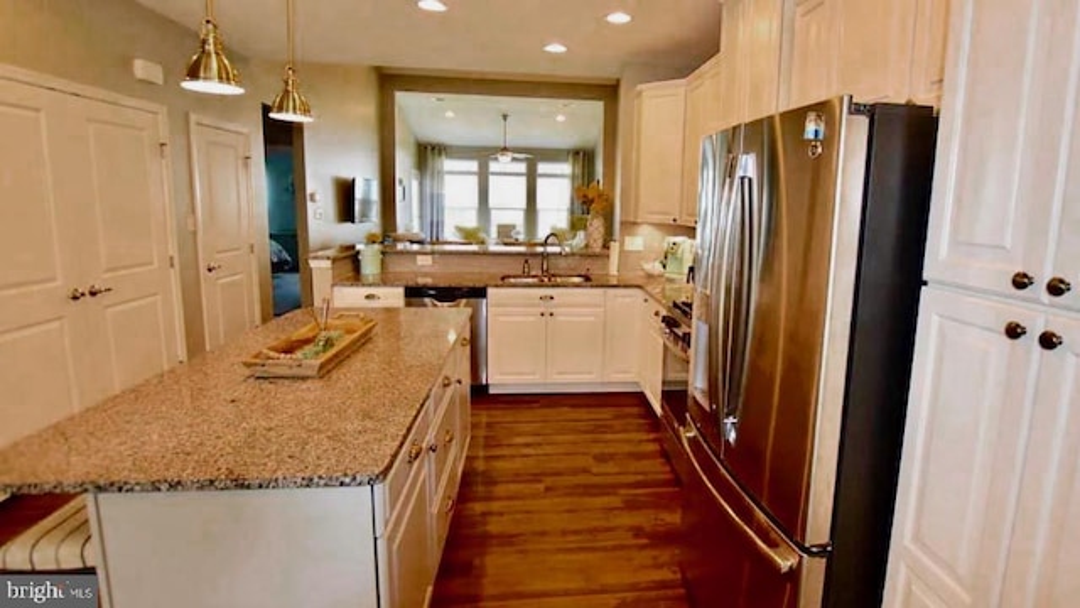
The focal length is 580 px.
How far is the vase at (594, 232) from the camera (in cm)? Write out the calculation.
Opposite edges: (597, 214), (593, 251)
Real size ~ 30.8 cm
Apparent size = sqrt((597 - 593)**2 + (251 - 214)**2) = 37 px
Distance = focal length * real size / apparent size = 580 * 30.8 / 37 = 482.8 cm
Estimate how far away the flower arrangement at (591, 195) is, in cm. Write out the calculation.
Opposite edges: (576, 197), (612, 197)
Real size ~ 29.0 cm
Apparent size = 612 - 576 = 36 px
Distance = focal length * real size / apparent size = 580 * 29.0 / 36 = 467.2 cm
